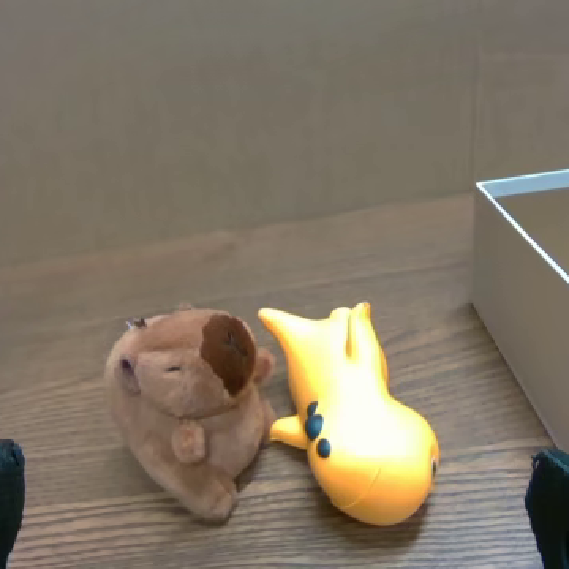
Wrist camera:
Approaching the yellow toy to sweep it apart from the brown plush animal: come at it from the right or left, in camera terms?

left

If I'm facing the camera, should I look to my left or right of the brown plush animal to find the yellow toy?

left

